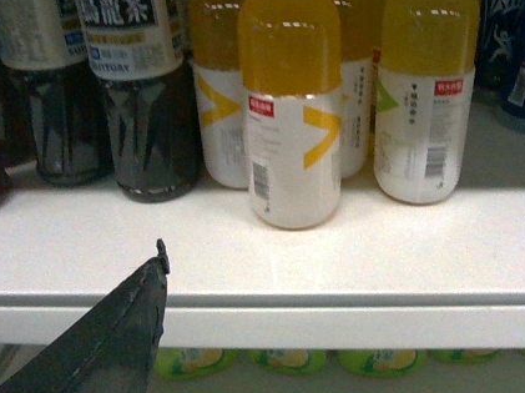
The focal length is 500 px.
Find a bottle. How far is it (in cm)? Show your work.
Pixel: (289, 26)
Opposite edges: (243, 83), (339, 81)
Size in pixels = √((339 - 243)² + (83 - 81)²) = 96 px
Real size ≈ 5.8 cm
Depth = focal length · real size / size in pixels = 500 · 5.8 / 96 = 30.2 cm
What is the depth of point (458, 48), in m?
0.311
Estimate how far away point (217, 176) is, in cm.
38.0
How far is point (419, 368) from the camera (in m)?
0.522
